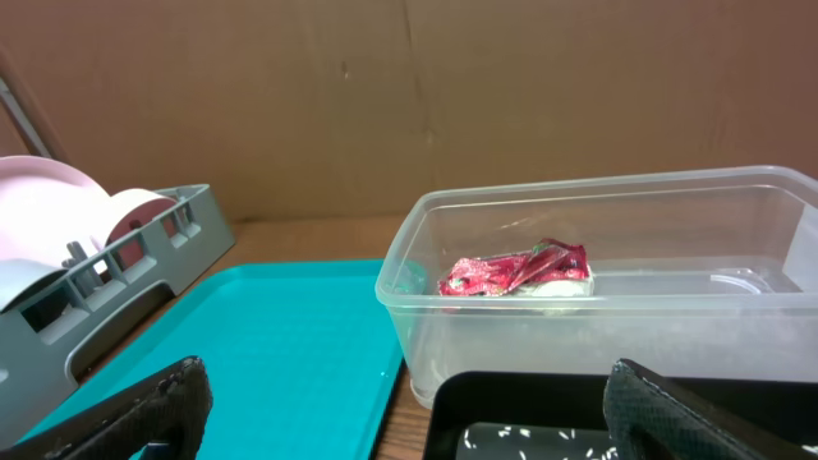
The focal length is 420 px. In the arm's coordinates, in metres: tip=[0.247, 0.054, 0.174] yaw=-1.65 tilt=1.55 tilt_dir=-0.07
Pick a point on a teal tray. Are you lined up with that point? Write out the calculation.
Teal tray: at (285, 325)
Going straight down, the gripper lands: below the picture
Error right in the picture: about -0.167 m
Error up in the picture: about 0.283 m
Picture right, in the arm's axes = (cos(yaw), sin(yaw)) = (cos(-1.65), sin(-1.65)) = (-0.079, -0.997)
Picture up, in the arm's axes = (-sin(yaw), cos(yaw)) = (0.997, -0.079)
Move = error right * picture right + error up * picture up = -0.167 * (-0.079, -0.997) + 0.283 * (0.997, -0.079) = (0.295, 0.144) m
Goal = tip + move = (0.247, 0.054) + (0.295, 0.144) = (0.542, 0.198) m
Distance to move = sqrt(0.295^2 + 0.144^2) = 0.328 m
Lined up (within 0.02 m)? 0.328 >= 0.02, so no
